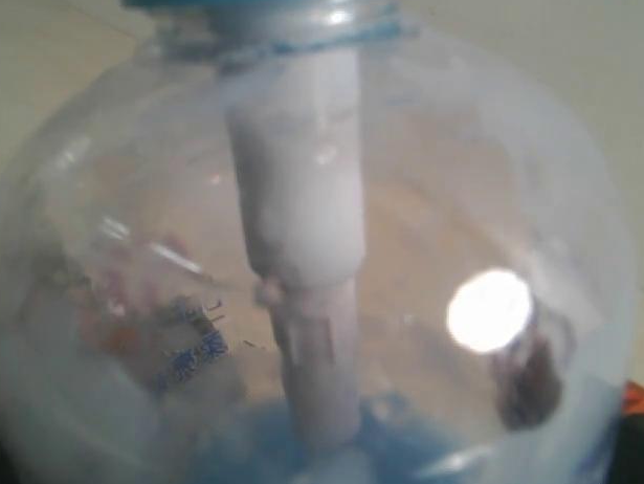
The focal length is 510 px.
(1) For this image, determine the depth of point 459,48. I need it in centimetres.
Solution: 44.9 cm
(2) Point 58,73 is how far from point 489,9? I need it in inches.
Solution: 15.6 in
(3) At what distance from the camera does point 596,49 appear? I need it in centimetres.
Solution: 38.4 cm
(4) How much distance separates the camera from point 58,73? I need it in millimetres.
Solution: 491 mm
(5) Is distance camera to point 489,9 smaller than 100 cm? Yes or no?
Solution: Yes
